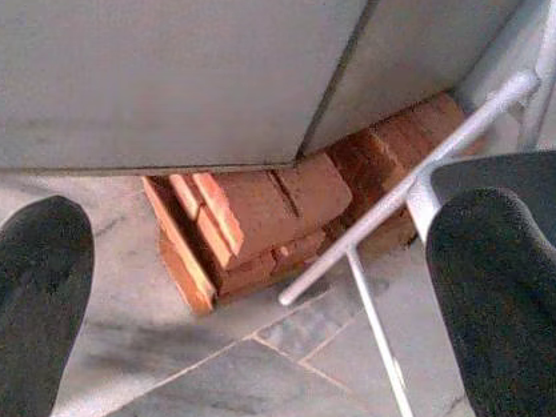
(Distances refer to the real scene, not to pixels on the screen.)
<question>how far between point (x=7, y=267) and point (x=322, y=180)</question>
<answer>73.4 cm.</answer>
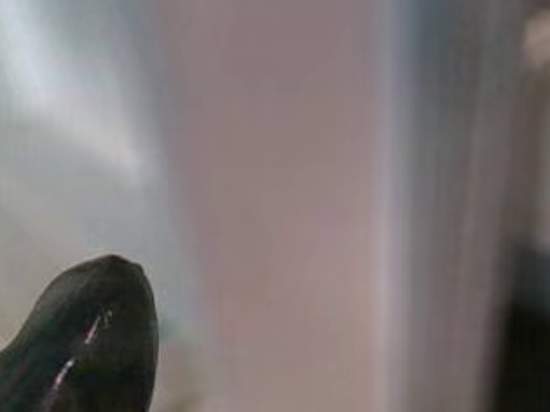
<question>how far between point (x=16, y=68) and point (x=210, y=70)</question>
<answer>33.9 cm.</answer>
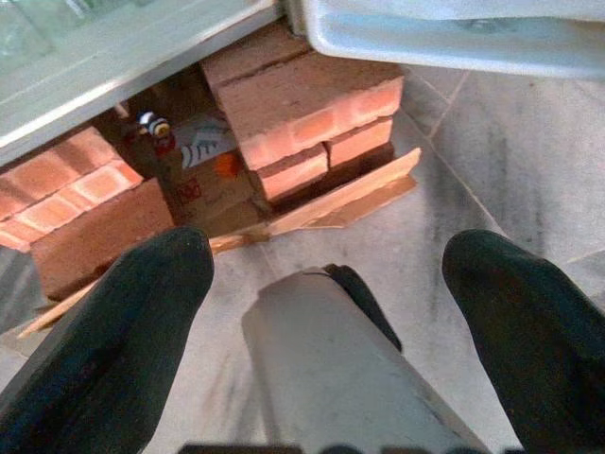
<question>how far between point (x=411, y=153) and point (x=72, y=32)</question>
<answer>43.5 cm.</answer>
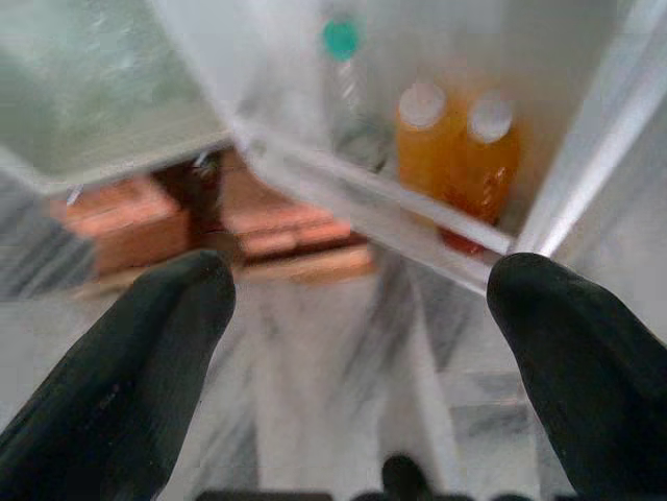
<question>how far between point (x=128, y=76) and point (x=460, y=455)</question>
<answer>76.1 cm.</answer>
